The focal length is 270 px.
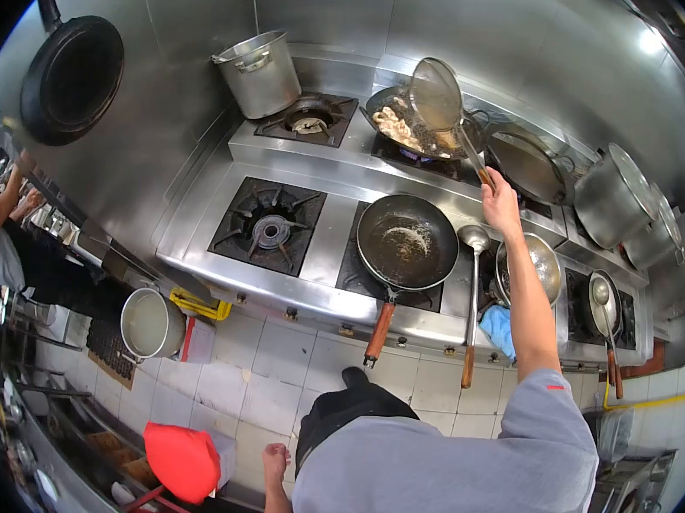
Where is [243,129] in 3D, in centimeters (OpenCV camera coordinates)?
(-34.9, -44.4, 81.3)

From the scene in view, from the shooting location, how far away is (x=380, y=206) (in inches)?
30.04

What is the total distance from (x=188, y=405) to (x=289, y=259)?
1.170m

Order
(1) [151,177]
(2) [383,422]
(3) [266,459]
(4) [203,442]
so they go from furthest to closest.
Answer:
(4) [203,442] > (1) [151,177] > (3) [266,459] > (2) [383,422]

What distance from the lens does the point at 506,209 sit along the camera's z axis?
15.84 inches

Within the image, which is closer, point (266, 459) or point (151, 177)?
point (266, 459)

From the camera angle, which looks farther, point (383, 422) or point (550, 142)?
point (550, 142)

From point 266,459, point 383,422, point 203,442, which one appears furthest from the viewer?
point 203,442

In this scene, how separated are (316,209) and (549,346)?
0.708 m

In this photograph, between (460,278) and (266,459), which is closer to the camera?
(266,459)

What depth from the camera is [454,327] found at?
695 mm

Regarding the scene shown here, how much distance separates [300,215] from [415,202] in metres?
0.357

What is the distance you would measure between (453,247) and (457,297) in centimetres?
15.7

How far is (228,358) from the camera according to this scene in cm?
129.6

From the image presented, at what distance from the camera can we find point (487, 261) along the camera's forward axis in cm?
77.5

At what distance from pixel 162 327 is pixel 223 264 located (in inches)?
16.34

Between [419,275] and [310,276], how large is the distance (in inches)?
11.81

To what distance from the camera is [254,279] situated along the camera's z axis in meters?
0.726

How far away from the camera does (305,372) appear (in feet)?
4.295

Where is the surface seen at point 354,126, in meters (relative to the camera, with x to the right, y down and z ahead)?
(0.038, -0.440, 0.828)

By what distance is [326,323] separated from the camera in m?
1.389

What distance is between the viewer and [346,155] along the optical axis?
2.619 ft

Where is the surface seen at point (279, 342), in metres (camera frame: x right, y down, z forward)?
(-0.336, 0.455, 1.344)
